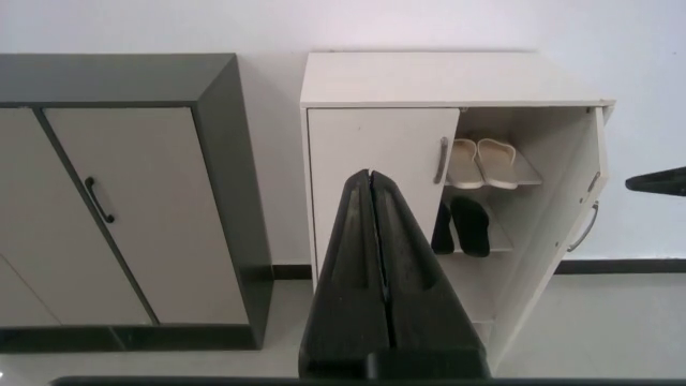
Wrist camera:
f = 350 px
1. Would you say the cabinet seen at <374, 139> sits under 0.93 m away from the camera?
yes
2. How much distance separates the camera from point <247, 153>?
0.871 m
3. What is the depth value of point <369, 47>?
0.786 m
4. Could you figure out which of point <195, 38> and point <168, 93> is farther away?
point <195, 38>
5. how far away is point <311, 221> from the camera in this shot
0.719 m
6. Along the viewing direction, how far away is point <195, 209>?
0.701 m
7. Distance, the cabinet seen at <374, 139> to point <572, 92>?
0.347 m
